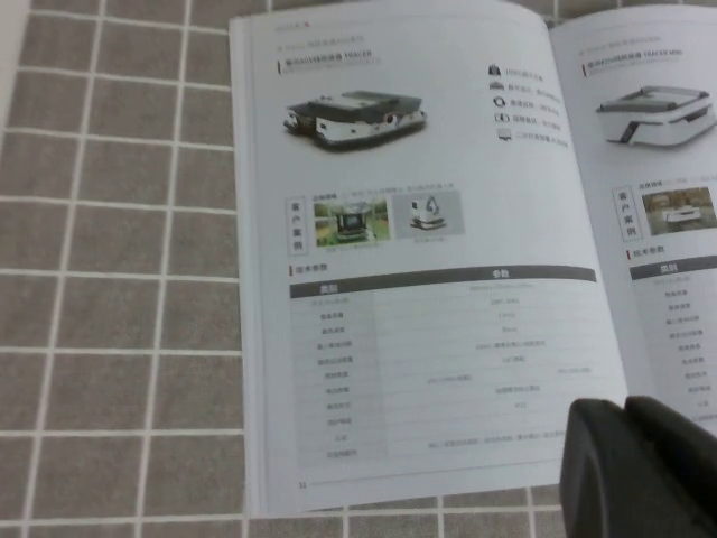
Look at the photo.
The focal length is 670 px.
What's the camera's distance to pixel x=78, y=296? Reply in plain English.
Around 35.0 centimetres.

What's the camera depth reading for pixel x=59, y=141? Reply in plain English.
That's 37.5 centimetres.

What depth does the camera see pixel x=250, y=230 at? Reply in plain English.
I'd estimate 37.8 centimetres.

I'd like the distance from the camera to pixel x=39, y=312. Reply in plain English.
Approximately 34.4 centimetres.

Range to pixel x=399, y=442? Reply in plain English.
Its depth is about 35.5 centimetres.

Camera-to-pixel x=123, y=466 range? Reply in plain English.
Roughly 32.9 centimetres from the viewpoint.

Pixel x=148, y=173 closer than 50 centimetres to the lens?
yes

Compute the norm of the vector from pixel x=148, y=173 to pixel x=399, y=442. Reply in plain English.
Around 20.1 centimetres, point to point.

